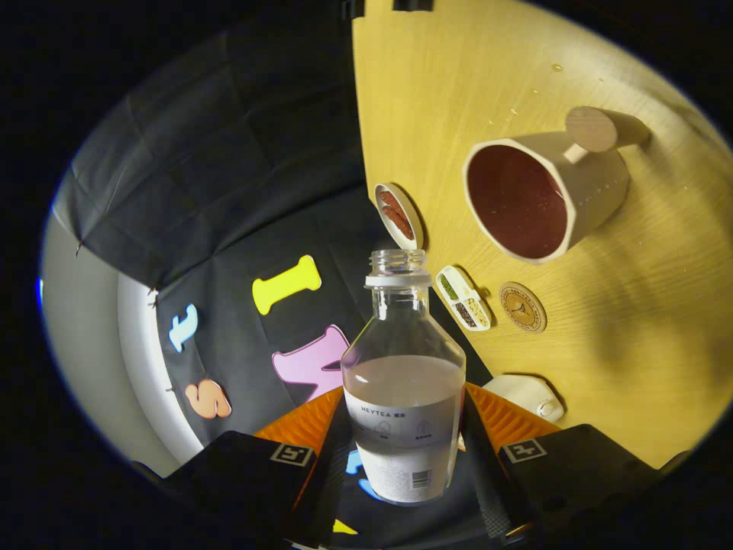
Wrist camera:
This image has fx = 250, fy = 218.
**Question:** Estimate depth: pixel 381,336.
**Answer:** 112 millimeters

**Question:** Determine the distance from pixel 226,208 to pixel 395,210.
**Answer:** 756 millimeters

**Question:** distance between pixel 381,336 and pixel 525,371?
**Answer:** 458 millimeters

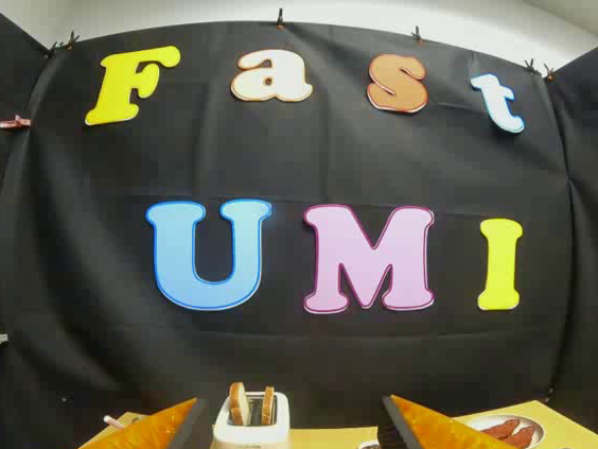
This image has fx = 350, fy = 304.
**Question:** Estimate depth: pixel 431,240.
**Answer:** 861 millimeters

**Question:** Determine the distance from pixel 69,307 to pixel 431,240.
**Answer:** 967 millimeters

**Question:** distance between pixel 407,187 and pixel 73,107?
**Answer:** 1012 millimeters

